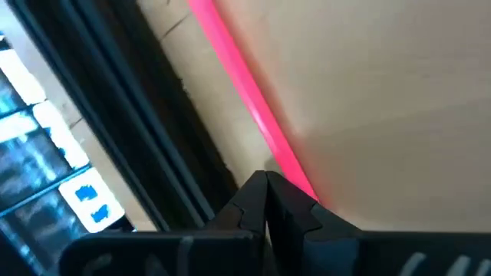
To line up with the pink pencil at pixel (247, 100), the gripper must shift left.
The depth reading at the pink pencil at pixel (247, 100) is 3.5 inches.
